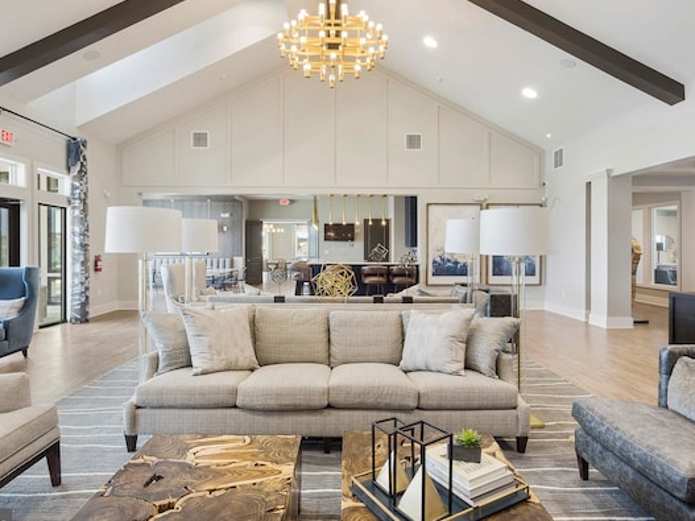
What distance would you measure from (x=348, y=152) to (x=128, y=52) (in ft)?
14.1

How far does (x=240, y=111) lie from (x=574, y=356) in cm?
743

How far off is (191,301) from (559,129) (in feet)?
23.2

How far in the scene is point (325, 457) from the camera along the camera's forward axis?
2.71 metres

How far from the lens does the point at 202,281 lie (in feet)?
20.3

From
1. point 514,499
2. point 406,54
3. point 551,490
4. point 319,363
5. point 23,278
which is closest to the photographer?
point 514,499

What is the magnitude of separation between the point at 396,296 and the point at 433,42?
4704mm

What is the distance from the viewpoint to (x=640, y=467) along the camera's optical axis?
193 centimetres

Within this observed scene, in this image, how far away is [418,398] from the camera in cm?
270

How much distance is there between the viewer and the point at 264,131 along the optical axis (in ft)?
29.2

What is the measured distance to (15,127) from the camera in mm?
6069

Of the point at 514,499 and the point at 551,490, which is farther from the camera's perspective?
the point at 551,490

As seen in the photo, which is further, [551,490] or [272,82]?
[272,82]

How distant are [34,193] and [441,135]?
733 cm

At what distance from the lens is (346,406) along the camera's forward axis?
271cm

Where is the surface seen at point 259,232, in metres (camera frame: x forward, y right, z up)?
(14.93, -3.05, 0.96)

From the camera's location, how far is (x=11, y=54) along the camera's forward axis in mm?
5144

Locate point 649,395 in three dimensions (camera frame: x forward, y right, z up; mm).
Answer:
(3898, 2679, -1192)

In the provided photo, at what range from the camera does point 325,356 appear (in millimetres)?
3251

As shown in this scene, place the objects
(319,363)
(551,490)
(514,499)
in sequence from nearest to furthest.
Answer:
(514,499) < (551,490) < (319,363)

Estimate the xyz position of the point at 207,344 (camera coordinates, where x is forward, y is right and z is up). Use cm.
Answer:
(292, -94, -57)

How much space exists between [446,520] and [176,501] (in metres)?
0.93

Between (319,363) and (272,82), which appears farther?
(272,82)
